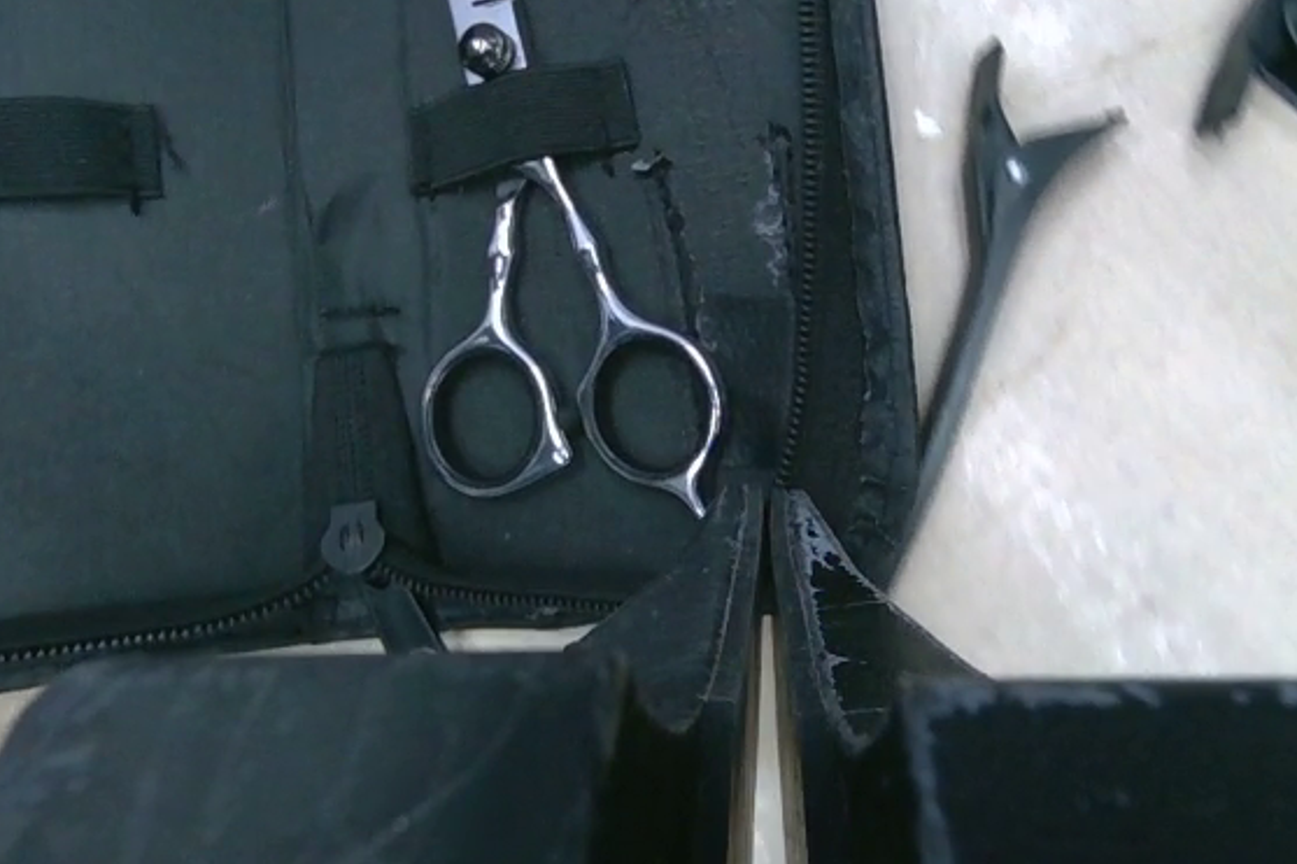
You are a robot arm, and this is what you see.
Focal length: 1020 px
[INFO] the little black strap grasp width (cm): 1.6
[INFO] longest extent of the little black strap (cm): 3.9
[INFO] the little black strap depth (from camera) (cm): 17.2
